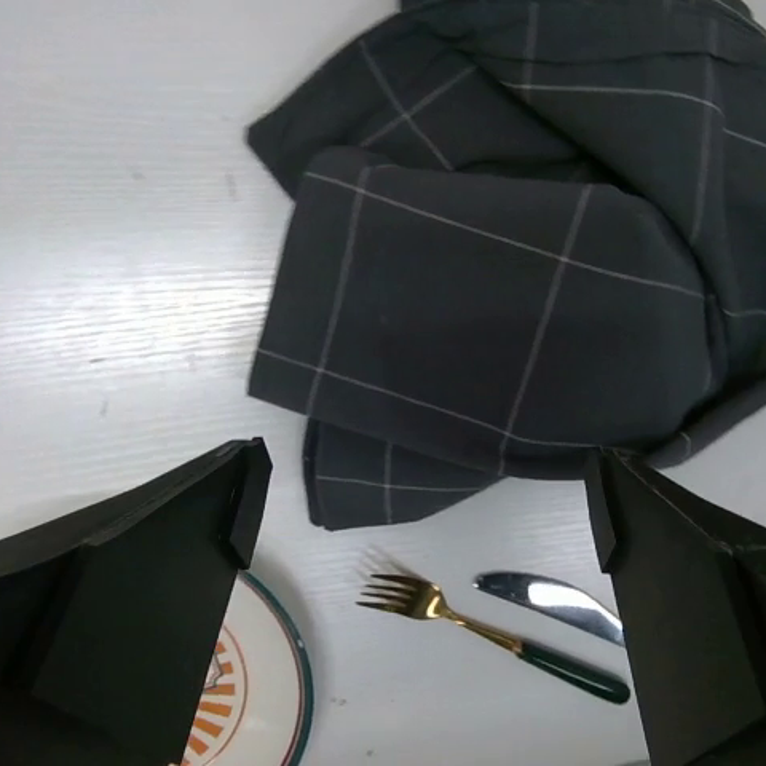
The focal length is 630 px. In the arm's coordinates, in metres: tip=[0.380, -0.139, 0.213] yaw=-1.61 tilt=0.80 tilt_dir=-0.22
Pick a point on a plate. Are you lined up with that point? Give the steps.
Plate: pixel (254, 709)
Going straight down, the gripper lands at: (375, 390)
Gap right in the picture ≈ -0.067 m
Gap up in the picture ≈ -0.188 m
Picture right, in the arm's axes = (cos(yaw), sin(yaw)) = (cos(-1.61), sin(-1.61)) = (-0.039, -0.999)
Picture up, in the arm's axes = (-sin(yaw), cos(yaw)) = (0.999, -0.039)
Move = gap right · picture right + gap up · picture up = -0.067 · (-0.039, -0.999) + (-0.188) · (0.999, -0.039) = (-0.185, 0.074) m
New position = tip + move = (0.380, -0.139) + (-0.185, 0.074) = (0.195, -0.065) m
Distance to move = √((-0.185)² + 0.074²) = 0.199 m
Lined up (within 0.02 m)? 0.199 ≥ 0.02, so no
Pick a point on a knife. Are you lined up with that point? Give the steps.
Knife: pixel (549, 597)
Going straight down, the gripper lands at: (375, 390)
Gap right in the picture ≈ 0.107 m
Gap up in the picture ≈ -0.131 m
Picture right, in the arm's axes = (cos(yaw), sin(yaw)) = (cos(-1.61), sin(-1.61)) = (-0.039, -0.999)
Picture up, in the arm's axes = (-sin(yaw), cos(yaw)) = (0.999, -0.039)
Move = gap right · picture right + gap up · picture up = 0.107 · (-0.039, -0.999) + (-0.131) · (0.999, -0.039) = (-0.135, -0.102) m
New position = tip + move = (0.380, -0.139) + (-0.135, -0.102) = (0.245, -0.241) m
Distance to move = √((-0.135)² + (-0.102)²) = 0.169 m
Lined up (within 0.02 m)? 0.169 ≥ 0.02, so no
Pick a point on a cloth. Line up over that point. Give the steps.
Cloth: pixel (570, 227)
Going straight down, the gripper lands at: (375, 390)
Gap right in the picture ≈ 0.079 m
Gap up in the picture ≈ 0.074 m
Picture right, in the arm's axes = (cos(yaw), sin(yaw)) = (cos(-1.61), sin(-1.61)) = (-0.039, -0.999)
Picture up, in the arm's axes = (-sin(yaw), cos(yaw)) = (0.999, -0.039)
Move = gap right · picture right + gap up · picture up = 0.079 · (-0.039, -0.999) + 0.074 · (0.999, -0.039) = (0.071, -0.082) m
New position = tip + move = (0.380, -0.139) + (0.071, -0.082) = (0.451, -0.221) m
Distance to move = √(0.071² + (-0.082)²) = 0.108 m
Already lined up (within 0.02 m)? 0.108 ≥ 0.02, so no
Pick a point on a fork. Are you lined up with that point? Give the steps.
Fork: pixel (401, 594)
Going straight down, the gripper lands at: (375, 390)
Gap right in the picture ≈ 0.017 m
Gap up in the picture ≈ -0.122 m
Picture right, in the arm's axes = (cos(yaw), sin(yaw)) = (cos(-1.61), sin(-1.61)) = (-0.039, -0.999)
Picture up, in the arm's axes = (-sin(yaw), cos(yaw)) = (0.999, -0.039)
Move = gap right · picture right + gap up · picture up = 0.017 · (-0.039, -0.999) + (-0.122) · (0.999, -0.039) = (-0.123, -0.012) m
New position = tip + move = (0.380, -0.139) + (-0.123, -0.012) = (0.257, -0.151) m
Distance to move = √((-0.123)² + (-0.012)²) = 0.124 m
Lined up (within 0.02 m)? 0.124 ≥ 0.02, so no
